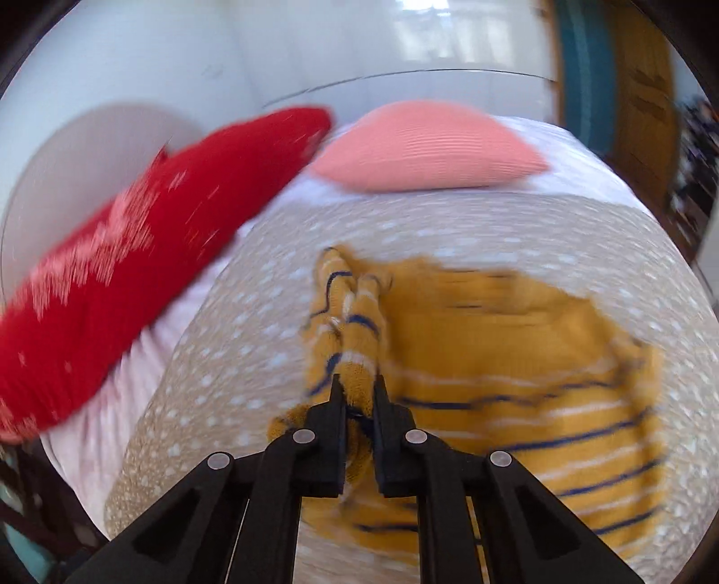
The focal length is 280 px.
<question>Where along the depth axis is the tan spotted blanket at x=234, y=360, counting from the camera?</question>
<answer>~29.2 cm.</answer>
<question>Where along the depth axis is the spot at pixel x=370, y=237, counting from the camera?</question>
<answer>~37.7 cm.</answer>
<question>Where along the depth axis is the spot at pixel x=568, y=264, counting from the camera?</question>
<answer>~26.0 cm.</answer>
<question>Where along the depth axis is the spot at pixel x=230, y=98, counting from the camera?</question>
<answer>~131.5 cm.</answer>
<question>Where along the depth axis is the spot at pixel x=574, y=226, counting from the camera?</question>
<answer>~30.0 cm.</answer>
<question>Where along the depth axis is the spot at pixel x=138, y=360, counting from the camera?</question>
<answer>~32.7 cm.</answer>
